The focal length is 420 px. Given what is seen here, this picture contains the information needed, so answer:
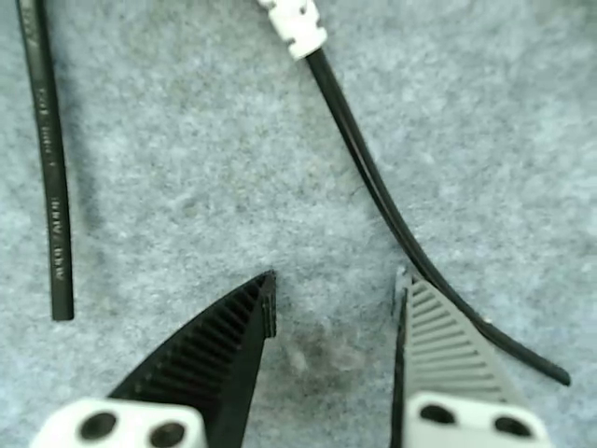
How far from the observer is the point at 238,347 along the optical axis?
9.5 cm

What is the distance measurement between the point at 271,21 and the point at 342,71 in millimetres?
19

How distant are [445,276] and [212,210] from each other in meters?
0.069

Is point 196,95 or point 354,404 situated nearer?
point 196,95

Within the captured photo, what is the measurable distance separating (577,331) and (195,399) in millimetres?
115

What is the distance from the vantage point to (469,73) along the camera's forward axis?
0.322 ft

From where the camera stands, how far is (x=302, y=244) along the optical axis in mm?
118

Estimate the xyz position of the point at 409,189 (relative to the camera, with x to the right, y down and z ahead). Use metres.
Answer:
(0.029, -0.009, 0.110)

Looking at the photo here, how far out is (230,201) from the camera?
113mm

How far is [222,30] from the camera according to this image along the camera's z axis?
0.314 feet

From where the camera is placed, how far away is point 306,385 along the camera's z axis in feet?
0.462

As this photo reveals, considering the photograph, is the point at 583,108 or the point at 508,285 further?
the point at 508,285

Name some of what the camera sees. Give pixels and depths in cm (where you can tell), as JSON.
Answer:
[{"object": "black cable", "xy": [373, 177]}, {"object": "ribbed white plug", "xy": [294, 22], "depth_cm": 8.8}]

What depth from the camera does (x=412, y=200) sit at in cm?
11.2

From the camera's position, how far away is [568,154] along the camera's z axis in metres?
0.106

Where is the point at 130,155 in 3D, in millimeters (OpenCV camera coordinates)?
(-43, -18, 108)

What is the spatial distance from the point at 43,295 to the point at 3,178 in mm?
37

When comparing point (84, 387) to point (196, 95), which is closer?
point (196, 95)
